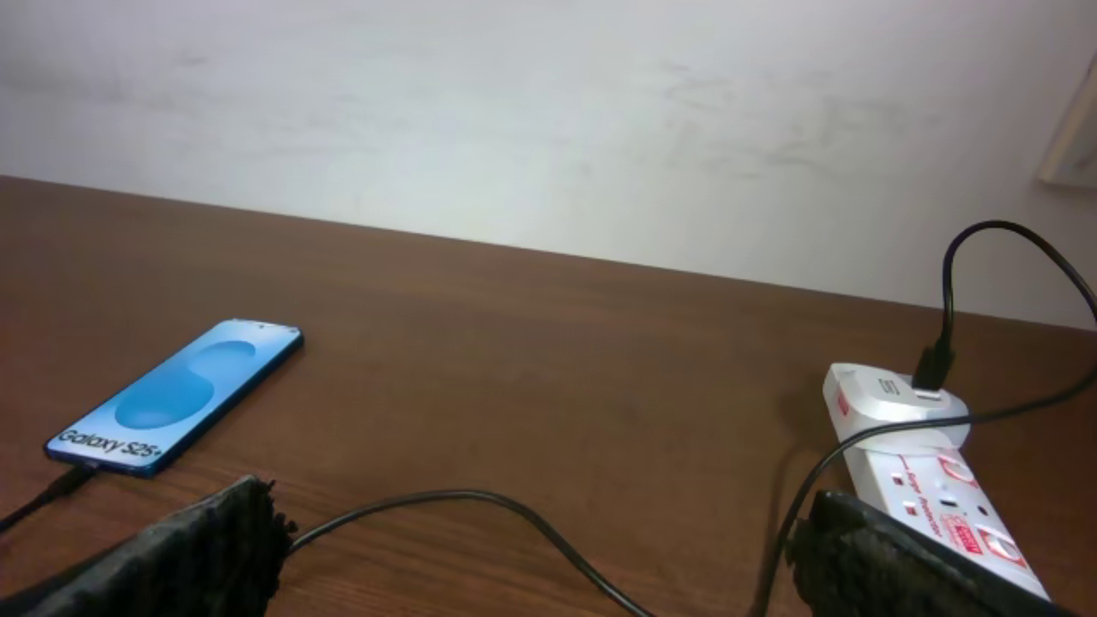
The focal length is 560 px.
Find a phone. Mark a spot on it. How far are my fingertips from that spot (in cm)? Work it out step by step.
Where the fingertips would meet: pixel (542, 511), depth ≈ 9.5 cm
Phone: pixel (127, 439), depth ≈ 32.6 cm
Ahead = object depth − fingertip depth = 32.6 − 9.5 = 23.1 cm
Right of the fingertips ≈ -24.6 cm
Down from the fingertips ≈ 4.4 cm
Straight-line distance = √(ahead² + right² + down²) = √(23.1² + (-24.6)² + 4.4²) = 34.0 cm
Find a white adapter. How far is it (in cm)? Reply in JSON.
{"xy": [912, 473], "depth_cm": 32.0}
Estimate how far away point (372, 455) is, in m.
0.34
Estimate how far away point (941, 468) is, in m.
0.33
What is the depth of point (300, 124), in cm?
63.3
